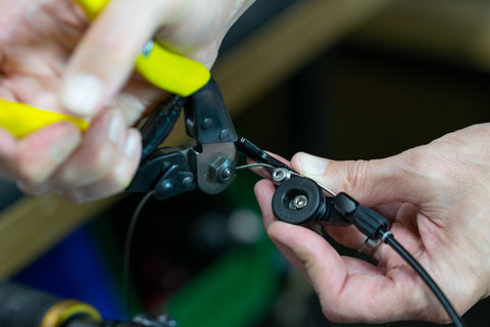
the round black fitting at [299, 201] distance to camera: 36.0 cm
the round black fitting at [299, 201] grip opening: 2.4 cm
